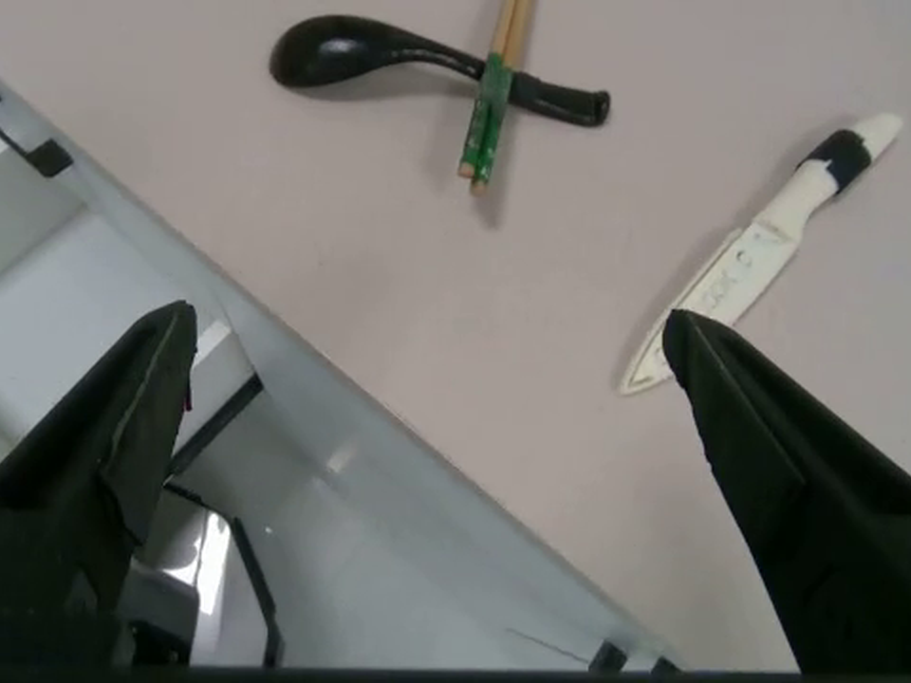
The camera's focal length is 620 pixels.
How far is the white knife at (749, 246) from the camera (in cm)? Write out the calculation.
Physical size ~ 2.7 cm
Edges: (733, 231), (778, 271)
Size in the image = sqrt((778 - 733)**2 + (271 - 231)**2) = 60 px
Depth = focal length * physical size / size in the image = 620 * 2.7 / 60 = 27.9 cm
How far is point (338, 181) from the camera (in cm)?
30.6
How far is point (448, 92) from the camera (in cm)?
32.5
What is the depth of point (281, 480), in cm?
99.2
